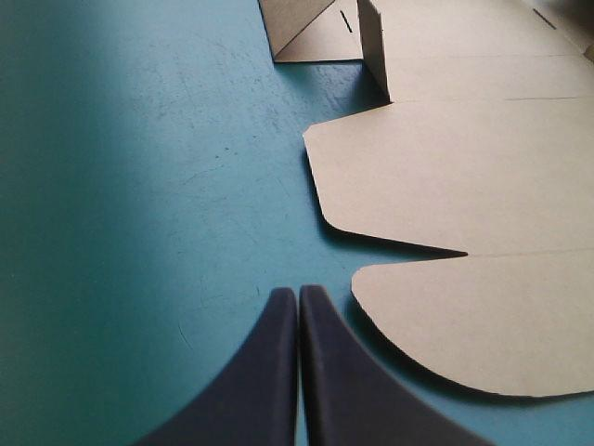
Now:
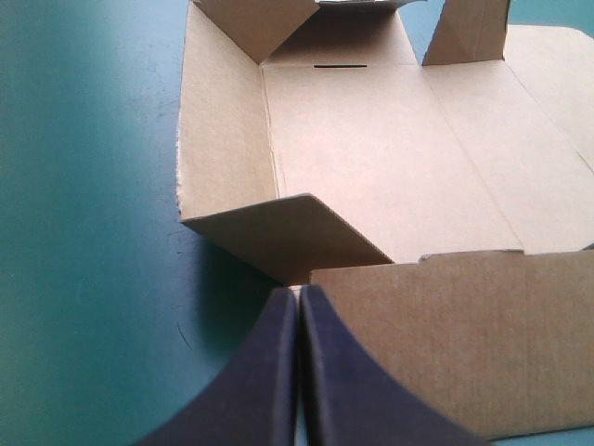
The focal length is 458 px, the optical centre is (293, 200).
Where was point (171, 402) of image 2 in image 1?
[171, 401]
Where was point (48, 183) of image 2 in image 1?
[48, 183]
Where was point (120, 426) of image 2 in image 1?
[120, 425]
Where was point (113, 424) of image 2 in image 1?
[113, 423]
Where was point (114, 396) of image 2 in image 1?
[114, 395]
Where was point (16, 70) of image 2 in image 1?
[16, 70]
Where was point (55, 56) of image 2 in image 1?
[55, 56]
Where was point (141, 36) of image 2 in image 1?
[141, 37]
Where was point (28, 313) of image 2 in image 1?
[28, 312]
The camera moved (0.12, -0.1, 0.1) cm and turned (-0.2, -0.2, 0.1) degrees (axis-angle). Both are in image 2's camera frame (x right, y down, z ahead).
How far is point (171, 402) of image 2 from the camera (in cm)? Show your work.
In image 1: (171, 401)
Lens distortion: small
Without the rotation = (171, 401) rotated by (0.2, 0.2, -0.1) degrees = (173, 399)
Parallax in y = 399 - 402 = -3 px, too small to triangulate
Estimated depth ≈ 26.0 cm
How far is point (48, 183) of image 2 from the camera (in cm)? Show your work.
In image 1: (48, 183)
Lens distortion: small
Without the rotation = (48, 183) rotated by (0.2, 0.2, -0.1) degrees = (50, 182)
Parallax in x = 50 - 48 = 2 px, too small to triangulate
Estimated depth ≈ 37.0 cm
